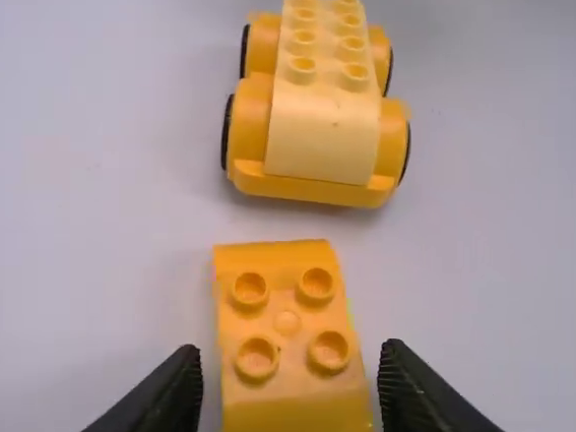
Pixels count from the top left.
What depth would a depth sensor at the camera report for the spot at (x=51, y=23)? 7.5 inches
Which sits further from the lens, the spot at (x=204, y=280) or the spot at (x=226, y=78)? the spot at (x=226, y=78)
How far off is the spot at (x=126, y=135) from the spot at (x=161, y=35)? 2.9 inches
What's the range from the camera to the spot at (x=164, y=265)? 4.7 inches
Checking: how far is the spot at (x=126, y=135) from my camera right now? 6.0 inches
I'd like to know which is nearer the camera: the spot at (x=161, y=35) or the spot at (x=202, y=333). the spot at (x=202, y=333)
